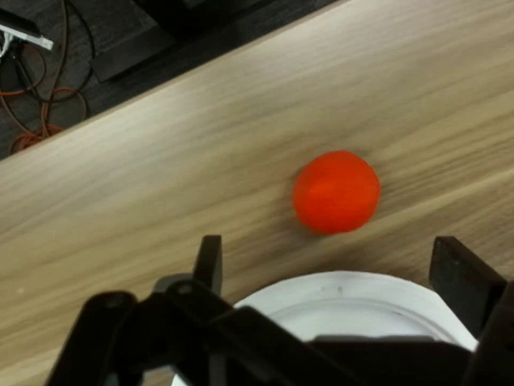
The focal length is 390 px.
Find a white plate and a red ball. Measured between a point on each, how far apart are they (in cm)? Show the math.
White plate: pixel (329, 303), depth ≈ 24.5 cm
Red ball: pixel (336, 192), depth ≈ 18.9 cm
Difference across the image ≈ 7.0 cm
Depth difference = 24.5 - 18.9 = 5.6 cm
Total distance = √(difference across the image² + depth difference²) = √(7.0² + 5.6²) = 9.0 cm
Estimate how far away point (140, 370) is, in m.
0.112
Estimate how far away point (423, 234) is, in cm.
24.0
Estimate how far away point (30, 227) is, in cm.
23.9
